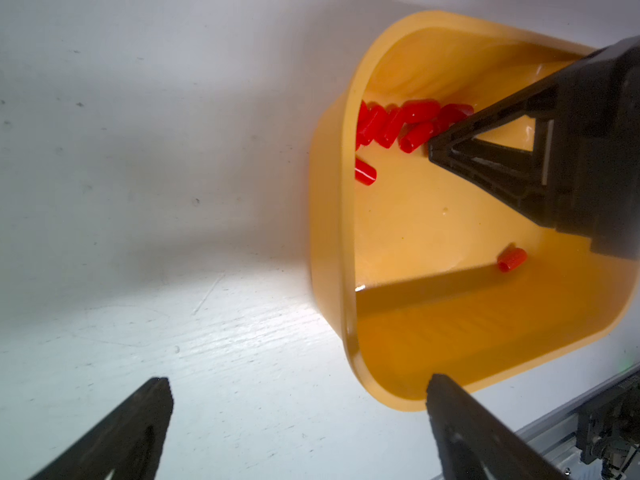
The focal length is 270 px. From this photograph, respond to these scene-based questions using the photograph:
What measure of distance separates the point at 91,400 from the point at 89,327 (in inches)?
1.43

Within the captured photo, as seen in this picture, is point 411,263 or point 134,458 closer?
point 134,458

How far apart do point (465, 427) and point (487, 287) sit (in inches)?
7.21

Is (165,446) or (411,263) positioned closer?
(165,446)

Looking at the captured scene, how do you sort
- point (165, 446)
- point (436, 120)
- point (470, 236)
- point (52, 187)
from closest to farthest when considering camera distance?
point (52, 187), point (165, 446), point (436, 120), point (470, 236)

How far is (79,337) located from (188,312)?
0.050 meters

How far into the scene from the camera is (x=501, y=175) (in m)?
0.158

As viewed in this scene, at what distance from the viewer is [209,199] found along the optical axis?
14.0 cm

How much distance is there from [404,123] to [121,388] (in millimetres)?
218

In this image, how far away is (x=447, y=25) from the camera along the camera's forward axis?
0.363ft

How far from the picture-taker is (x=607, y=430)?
1.157ft

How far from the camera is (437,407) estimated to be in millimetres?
92

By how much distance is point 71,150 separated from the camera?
0.113 meters

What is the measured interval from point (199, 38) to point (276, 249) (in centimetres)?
10.9

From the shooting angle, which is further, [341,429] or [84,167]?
[341,429]

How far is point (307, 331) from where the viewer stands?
0.176m

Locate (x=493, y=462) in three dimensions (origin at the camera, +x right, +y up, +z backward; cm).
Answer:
(4.1, -5.0, -6.8)

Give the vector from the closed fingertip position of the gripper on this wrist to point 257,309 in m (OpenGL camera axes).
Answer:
(-0.031, 0.011, -0.064)

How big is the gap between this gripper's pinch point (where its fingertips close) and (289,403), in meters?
0.098

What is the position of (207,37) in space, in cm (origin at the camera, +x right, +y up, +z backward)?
(-5.7, 9.5, -13.0)

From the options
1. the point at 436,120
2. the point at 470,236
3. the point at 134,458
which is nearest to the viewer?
the point at 134,458

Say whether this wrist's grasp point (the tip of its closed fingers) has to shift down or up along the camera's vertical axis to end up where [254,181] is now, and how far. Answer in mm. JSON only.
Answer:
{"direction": "up", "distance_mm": 80}

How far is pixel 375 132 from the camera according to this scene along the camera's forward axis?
16.8cm

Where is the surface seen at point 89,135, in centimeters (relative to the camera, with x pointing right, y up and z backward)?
(-10.6, 4.5, -11.5)

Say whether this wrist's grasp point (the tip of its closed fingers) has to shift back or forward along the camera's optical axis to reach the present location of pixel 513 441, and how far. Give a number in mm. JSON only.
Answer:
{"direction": "back", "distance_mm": 28}

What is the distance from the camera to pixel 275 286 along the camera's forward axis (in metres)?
0.162
